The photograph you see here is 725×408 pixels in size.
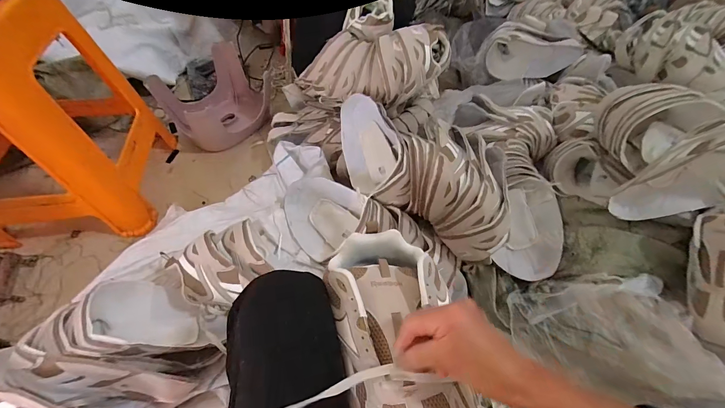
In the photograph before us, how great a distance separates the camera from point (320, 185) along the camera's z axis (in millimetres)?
793

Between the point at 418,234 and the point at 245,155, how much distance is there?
61.5 centimetres

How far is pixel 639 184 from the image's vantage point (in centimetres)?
60.7

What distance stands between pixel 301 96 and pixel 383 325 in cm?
74.8

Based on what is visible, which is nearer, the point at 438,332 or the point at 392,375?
the point at 438,332

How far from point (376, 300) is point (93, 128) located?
40.95 inches

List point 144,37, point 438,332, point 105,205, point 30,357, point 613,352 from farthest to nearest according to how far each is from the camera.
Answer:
point 144,37
point 105,205
point 613,352
point 30,357
point 438,332

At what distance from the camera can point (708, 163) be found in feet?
1.879

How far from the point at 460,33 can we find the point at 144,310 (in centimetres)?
125.5

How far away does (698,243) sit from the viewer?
0.571 m

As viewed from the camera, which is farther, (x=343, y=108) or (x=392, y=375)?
(x=343, y=108)

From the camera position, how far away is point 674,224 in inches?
24.18

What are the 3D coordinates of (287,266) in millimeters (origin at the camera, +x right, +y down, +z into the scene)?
(-173, 144, 734)

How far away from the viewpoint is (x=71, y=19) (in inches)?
26.42

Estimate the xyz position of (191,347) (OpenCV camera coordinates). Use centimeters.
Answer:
(-27.1, 22.9, 50.5)

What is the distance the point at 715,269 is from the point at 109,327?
1058 millimetres

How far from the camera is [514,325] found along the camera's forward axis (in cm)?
69.1

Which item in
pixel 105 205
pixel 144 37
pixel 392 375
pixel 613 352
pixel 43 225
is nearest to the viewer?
pixel 392 375

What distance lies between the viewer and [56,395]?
437 millimetres

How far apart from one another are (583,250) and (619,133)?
9.83 inches

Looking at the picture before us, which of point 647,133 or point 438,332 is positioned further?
point 647,133

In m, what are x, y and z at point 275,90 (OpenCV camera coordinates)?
(-0.313, -0.410, 1.144)

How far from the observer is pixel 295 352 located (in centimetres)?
29.2
